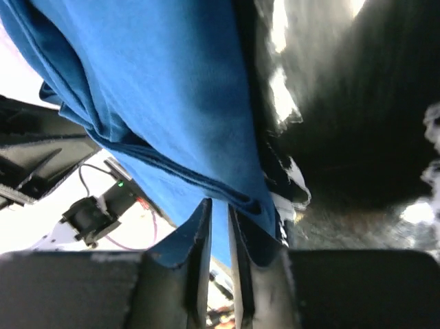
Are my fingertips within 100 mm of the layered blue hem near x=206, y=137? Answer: yes
